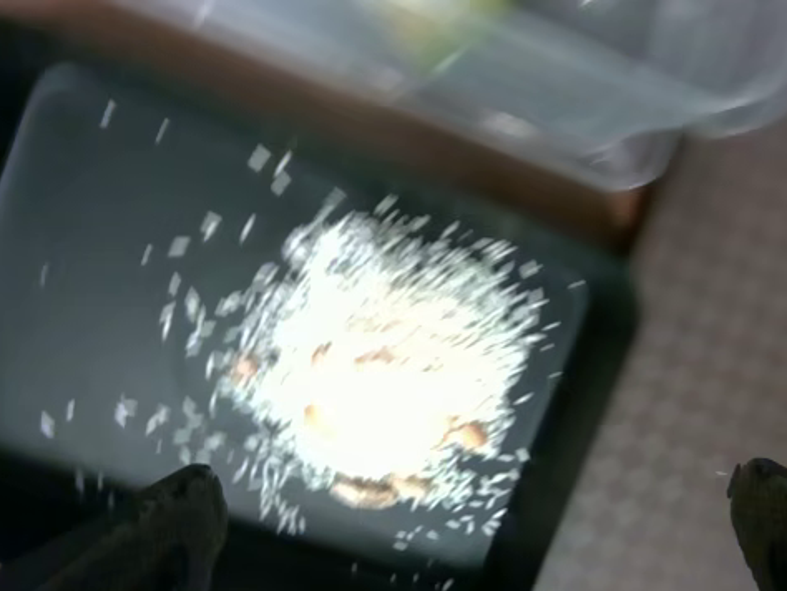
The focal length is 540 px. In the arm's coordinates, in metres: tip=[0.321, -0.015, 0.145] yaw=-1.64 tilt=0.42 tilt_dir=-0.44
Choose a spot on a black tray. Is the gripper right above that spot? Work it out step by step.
Black tray: at (50, 341)
Spot straight below the gripper: (418, 355)
Gap right in the image ≈ -0.152 m
Gap up in the image ≈ 0.007 m
Image right, in the arm's axes = (cos(yaw), sin(yaw)) = (cos(-1.64), sin(-1.64)) = (-0.069, -0.998)
Image up, in the arm's axes = (-sin(yaw), cos(yaw)) = (0.998, -0.069)
Move = gap right × image right + gap up × image up = -0.152 × (-0.069, -0.998) + 0.007 × (0.998, -0.069) = (0.017, 0.151) m
Goal = tip + move = (0.321, -0.015) + (0.017, 0.151) = (0.338, 0.136) m
Distance to move = √(0.017² + 0.151²) = 0.152 m
Lined up (within 0.02 m)? 0.152 ≥ 0.02, so no
